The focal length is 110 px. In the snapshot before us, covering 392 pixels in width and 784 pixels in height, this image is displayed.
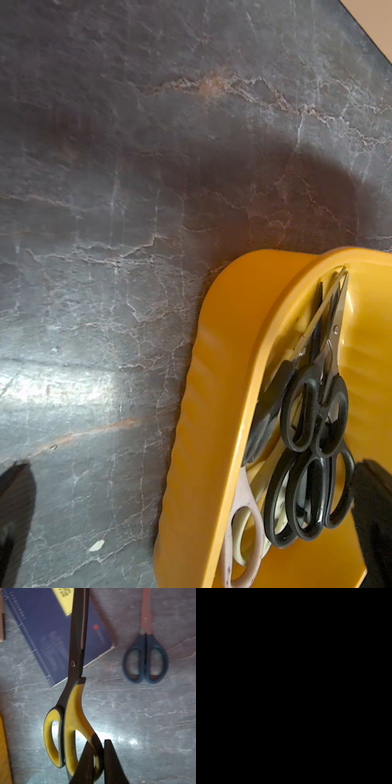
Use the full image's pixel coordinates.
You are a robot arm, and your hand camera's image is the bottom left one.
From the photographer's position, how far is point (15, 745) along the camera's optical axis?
240mm

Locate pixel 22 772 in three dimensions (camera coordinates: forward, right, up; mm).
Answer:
(246, -168, -178)

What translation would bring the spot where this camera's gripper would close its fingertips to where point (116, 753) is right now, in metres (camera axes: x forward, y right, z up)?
(0.107, 0.034, -0.066)

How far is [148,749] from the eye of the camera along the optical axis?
0.19 metres

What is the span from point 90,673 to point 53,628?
94 millimetres

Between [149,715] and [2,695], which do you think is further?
[2,695]

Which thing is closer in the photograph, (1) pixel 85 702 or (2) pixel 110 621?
(2) pixel 110 621

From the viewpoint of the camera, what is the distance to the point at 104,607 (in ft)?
0.57

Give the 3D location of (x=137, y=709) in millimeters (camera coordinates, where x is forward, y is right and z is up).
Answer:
(187, 67, -37)

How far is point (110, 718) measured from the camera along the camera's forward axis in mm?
197

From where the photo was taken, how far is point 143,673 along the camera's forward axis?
6.70 inches

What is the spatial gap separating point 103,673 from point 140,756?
0.497 ft

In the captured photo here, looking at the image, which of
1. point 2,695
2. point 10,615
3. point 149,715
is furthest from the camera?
point 2,695

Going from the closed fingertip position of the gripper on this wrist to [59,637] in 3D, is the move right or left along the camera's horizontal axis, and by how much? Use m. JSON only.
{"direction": "left", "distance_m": 0.065}

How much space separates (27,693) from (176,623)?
284 millimetres

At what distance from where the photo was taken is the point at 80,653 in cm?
8.3

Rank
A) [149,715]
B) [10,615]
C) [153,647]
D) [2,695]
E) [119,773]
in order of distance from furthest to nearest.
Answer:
1. [2,695]
2. [10,615]
3. [149,715]
4. [153,647]
5. [119,773]

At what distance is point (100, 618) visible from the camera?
16.5 cm

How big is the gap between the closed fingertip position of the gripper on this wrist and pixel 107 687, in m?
0.11

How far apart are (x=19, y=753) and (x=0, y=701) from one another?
0.367ft

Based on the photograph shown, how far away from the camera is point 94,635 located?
171 millimetres

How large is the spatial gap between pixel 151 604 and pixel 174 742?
0.21 meters

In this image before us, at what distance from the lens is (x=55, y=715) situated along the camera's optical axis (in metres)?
0.10

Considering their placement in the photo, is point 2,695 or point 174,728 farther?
point 2,695

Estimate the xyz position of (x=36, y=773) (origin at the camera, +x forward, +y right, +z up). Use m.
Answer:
(0.239, -0.133, -0.177)

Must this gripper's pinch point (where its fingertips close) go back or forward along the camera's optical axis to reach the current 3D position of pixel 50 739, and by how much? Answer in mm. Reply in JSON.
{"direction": "forward", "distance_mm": 18}

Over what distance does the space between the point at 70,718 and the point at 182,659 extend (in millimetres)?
180
